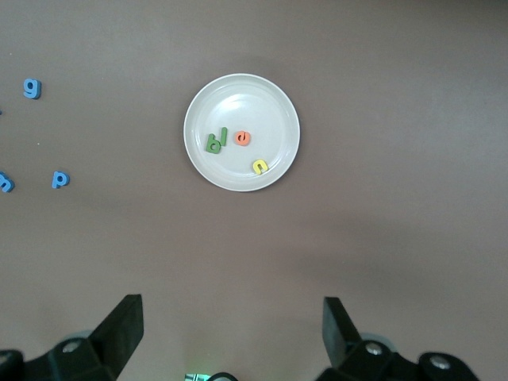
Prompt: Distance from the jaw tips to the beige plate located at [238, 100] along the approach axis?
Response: 0.390 m

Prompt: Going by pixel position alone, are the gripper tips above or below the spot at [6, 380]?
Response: above

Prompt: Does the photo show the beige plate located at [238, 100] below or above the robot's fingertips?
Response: above

